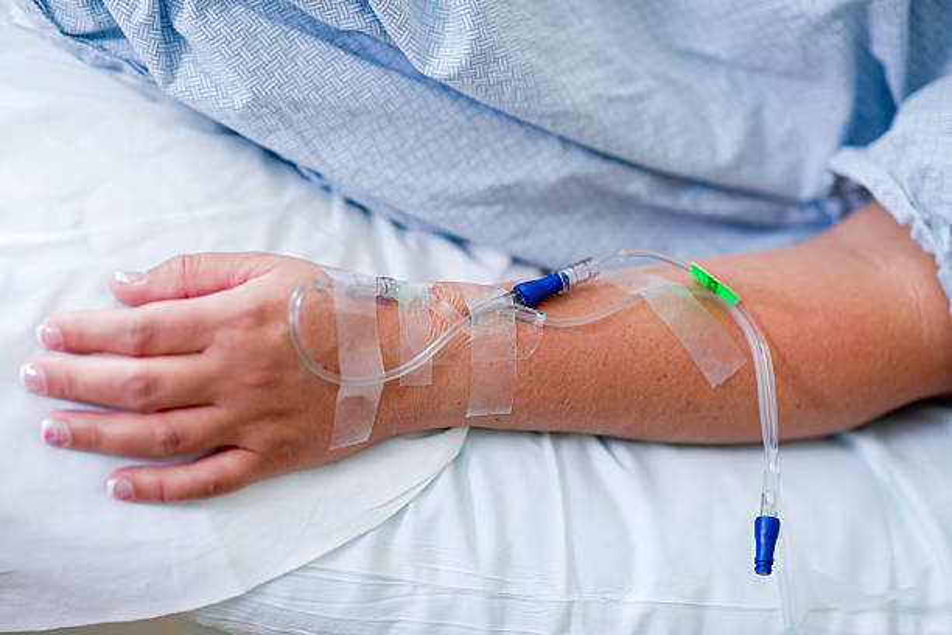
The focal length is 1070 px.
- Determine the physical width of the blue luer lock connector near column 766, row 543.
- 0.4 inches
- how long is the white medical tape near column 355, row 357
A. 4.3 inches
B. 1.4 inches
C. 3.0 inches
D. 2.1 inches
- C
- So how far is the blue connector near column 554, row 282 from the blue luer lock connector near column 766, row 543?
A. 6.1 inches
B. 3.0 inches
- A
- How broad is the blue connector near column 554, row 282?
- 0.4 inches
